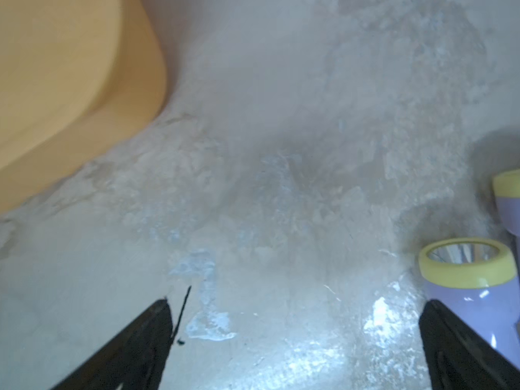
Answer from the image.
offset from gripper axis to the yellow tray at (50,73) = left 18.3 centimetres; up 6.4 centimetres
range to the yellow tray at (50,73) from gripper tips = 23.6 centimetres
